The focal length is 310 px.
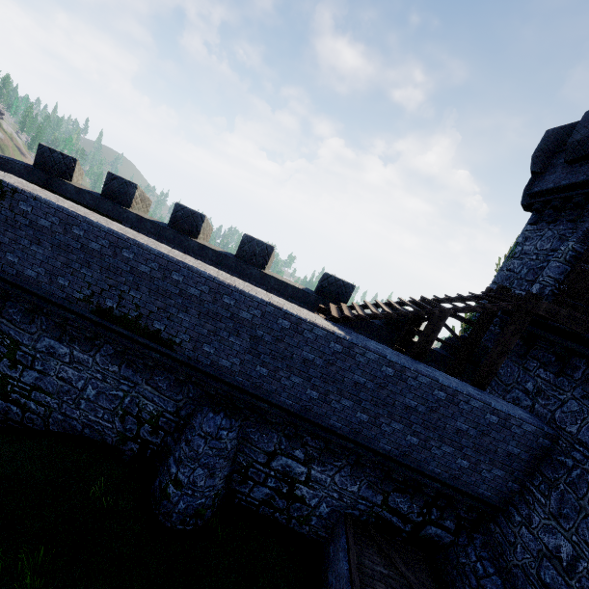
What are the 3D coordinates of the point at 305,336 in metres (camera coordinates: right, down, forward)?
(0.28, 1.14, 8.26)

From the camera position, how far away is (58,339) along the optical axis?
30.7 feet

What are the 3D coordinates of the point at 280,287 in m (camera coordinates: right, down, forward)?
(-0.57, -0.25, 12.13)

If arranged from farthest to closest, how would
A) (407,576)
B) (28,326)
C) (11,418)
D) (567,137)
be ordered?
1. (567,137)
2. (11,418)
3. (28,326)
4. (407,576)

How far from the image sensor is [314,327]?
26.9 ft

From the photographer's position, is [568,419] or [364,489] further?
[364,489]

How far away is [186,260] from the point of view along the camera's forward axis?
842 centimetres

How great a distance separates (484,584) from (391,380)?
5.51m

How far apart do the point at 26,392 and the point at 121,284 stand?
5.33 m

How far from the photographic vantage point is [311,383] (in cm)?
846

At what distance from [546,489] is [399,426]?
3778 mm

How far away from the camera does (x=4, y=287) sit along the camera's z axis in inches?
344

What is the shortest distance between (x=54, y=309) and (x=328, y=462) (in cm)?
912

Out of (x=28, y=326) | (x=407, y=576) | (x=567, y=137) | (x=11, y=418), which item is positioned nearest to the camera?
(x=407, y=576)

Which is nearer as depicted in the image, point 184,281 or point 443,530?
point 184,281

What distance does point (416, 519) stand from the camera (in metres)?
9.47

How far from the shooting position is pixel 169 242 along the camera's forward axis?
1216cm

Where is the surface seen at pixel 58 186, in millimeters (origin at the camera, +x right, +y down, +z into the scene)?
(-9389, -4282, 12117)

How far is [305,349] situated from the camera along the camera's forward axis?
8.31 meters

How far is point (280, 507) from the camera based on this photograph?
32.0ft

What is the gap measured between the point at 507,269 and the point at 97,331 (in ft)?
51.1

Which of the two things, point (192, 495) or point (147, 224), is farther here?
point (147, 224)

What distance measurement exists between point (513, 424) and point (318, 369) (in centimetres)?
531
